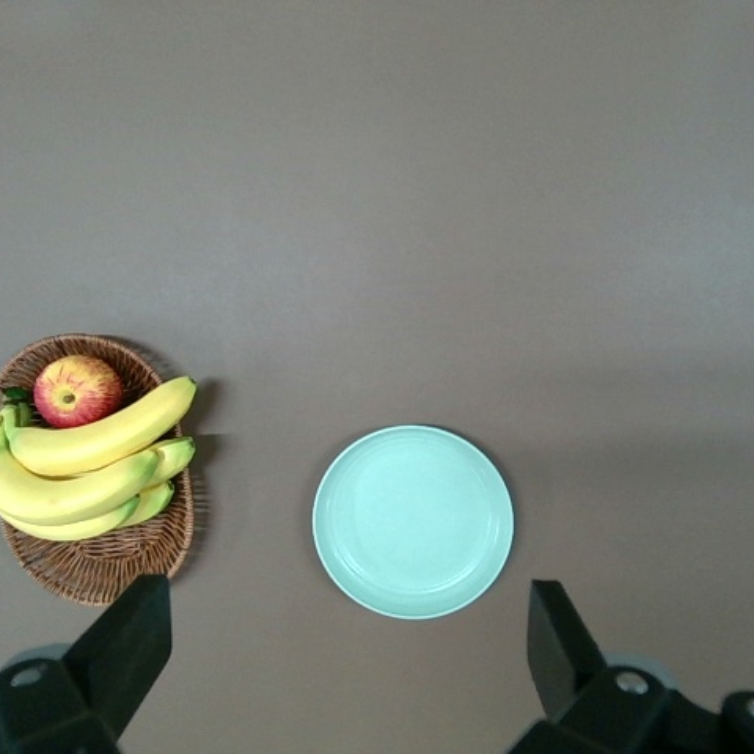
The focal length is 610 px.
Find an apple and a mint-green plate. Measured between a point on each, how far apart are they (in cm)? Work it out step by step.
Apple: pixel (76, 391), depth ≈ 56.0 cm
Mint-green plate: pixel (413, 514), depth ≈ 62.0 cm
Offset in the image plane ≈ 33.9 cm
Depth offset = 62.0 - 56.0 = 6.0 cm
Total distance = sqrt(offset in the image plane^2 + depth offset^2) = sqrt(33.9^2 + 6.0^2) = 34.4 cm
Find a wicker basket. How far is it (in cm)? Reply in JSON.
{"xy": [87, 572], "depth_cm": 63.7}
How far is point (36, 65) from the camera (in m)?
0.60
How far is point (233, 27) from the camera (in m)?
0.58
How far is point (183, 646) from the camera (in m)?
0.66
